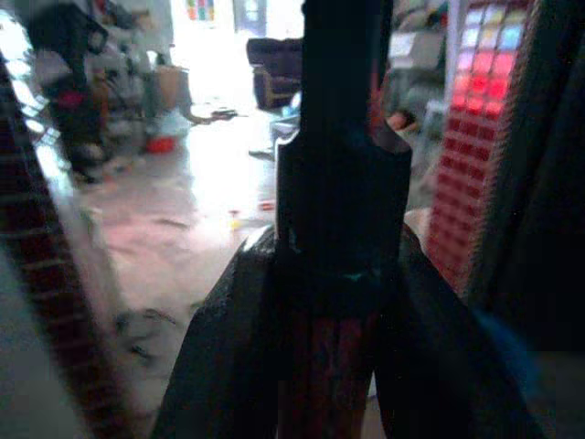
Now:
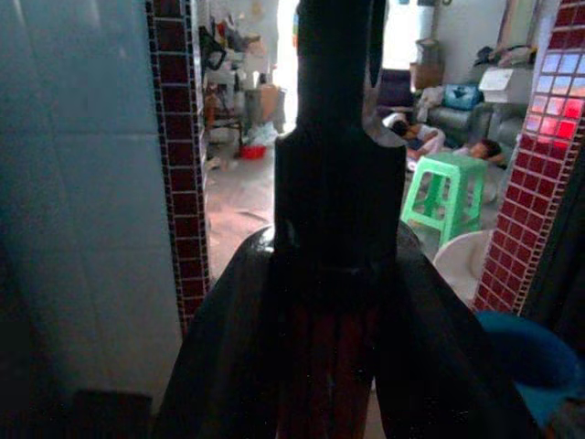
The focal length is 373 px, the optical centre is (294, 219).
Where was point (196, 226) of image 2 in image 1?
[76, 300]
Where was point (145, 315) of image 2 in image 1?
[27, 419]
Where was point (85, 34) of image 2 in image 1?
out of view
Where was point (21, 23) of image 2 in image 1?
out of view
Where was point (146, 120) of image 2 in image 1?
out of view
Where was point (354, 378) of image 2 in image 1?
on the gripper
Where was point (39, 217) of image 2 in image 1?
out of view
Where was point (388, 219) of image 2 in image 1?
on the gripper
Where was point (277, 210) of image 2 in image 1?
on the gripper
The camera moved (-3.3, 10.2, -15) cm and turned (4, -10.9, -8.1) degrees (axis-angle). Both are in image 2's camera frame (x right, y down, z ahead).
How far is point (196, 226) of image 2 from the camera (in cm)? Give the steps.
In image 1: (76, 300)
Lens distortion: small
With the camera's turn undone = (76, 300) rotated by (-4, 10.9, 8.1) degrees = (150, 295)
Disparity in y = 295 − 226 = 69 px
Pixels from centre = 295 − 219 = 76 px
Depth = (focal length × move down − pixels from centre × move ahead) ÷ disparity = (373 × 10.2 − 76 × (-15)) ÷ 69 = (3804.6 − (-1140)) ÷ 69 = 4944.6 ÷ 69 = 71.7 cm
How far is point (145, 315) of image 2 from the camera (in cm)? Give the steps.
In image 1: (27, 419)
Lens distortion: small
With the camera's turn undone = (27, 419) rotated by (-4, 10.9, 8.1) degrees = (91, 396)
Disparity in y = 396 − 315 = 81 px
Pixels from centre = 396 − 219 = 177 px
Depth = (focal length × move down − pixels from centre × move ahead) ÷ disparity = (373 × 10.2 − 177 × (-15)) ÷ 81 = (3804.6 − (-2655)) ÷ 81 = 6459.6 ÷ 81 = 79.7 cm
